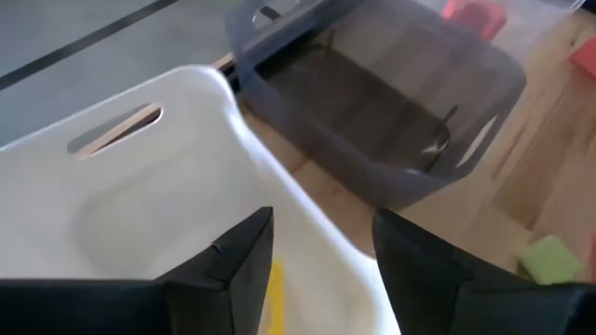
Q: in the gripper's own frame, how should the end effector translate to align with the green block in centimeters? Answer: Right by 17.6 cm, then down by 8.6 cm
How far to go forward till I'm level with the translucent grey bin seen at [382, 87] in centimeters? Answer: About 22.4 cm
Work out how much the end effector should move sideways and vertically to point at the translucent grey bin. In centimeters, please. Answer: Right by 7.3 cm, then up by 3.0 cm
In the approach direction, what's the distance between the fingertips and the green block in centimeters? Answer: About 8.6 cm
